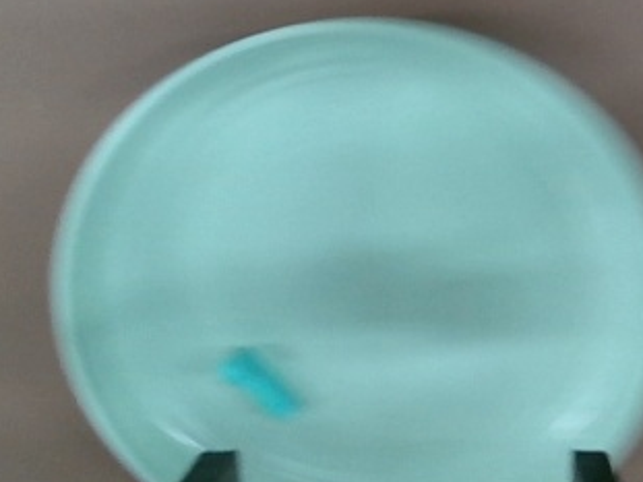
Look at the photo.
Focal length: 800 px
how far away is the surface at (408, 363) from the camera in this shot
29.3 cm.
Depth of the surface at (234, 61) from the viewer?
24.5 cm.
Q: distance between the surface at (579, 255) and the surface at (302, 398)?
11.4 cm.
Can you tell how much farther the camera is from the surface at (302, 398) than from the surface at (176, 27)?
4.2 cm.
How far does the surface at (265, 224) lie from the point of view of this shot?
28.1 cm.
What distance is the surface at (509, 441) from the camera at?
29.4 cm.
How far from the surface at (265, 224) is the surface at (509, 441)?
11.9 cm.
